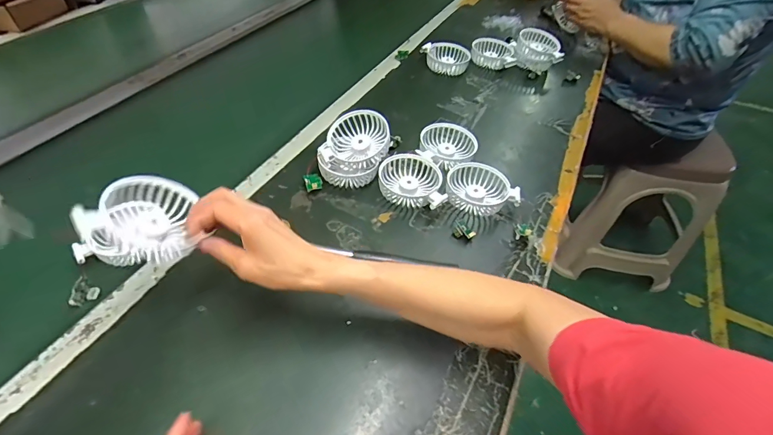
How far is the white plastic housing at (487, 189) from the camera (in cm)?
59.8
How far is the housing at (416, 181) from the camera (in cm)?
58.2
